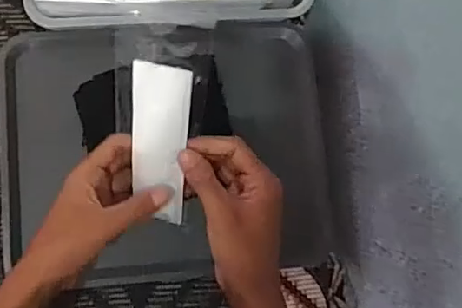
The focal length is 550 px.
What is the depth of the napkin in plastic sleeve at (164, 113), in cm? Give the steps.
Edges: (165, 25), (165, 222)
Physical size ≈ 15.0 cm
Size in the image = 222 - 25 = 197 px
Distance = focal length × physical size / size in the image = 550 × 15.0 / 197 = 41.9 cm
